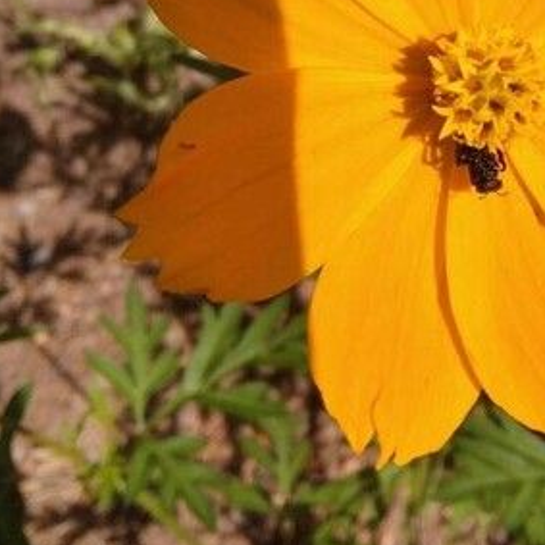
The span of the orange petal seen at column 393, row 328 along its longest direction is 1.1 in.
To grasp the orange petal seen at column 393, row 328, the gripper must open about 0.5 in.
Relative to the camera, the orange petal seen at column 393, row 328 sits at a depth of 6.6 in.
